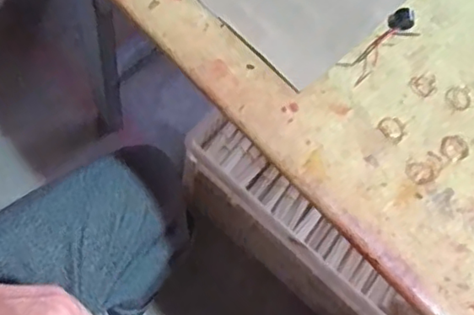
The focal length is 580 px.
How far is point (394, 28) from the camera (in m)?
0.358
